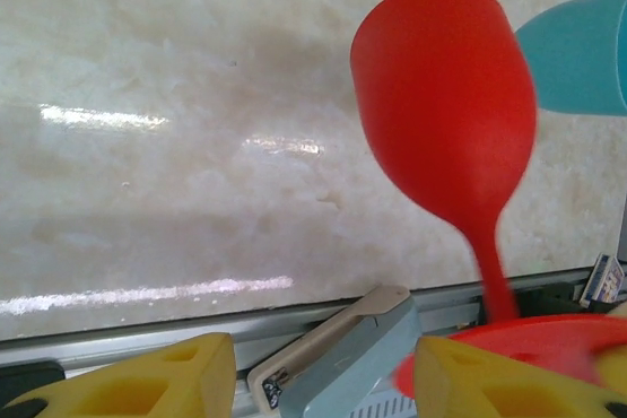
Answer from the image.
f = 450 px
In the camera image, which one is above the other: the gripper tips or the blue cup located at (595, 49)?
The blue cup located at (595, 49)

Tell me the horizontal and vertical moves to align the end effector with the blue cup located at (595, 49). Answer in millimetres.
Right by 164 mm, up by 34 mm

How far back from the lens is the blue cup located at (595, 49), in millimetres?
267 mm

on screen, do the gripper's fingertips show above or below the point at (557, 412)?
Above

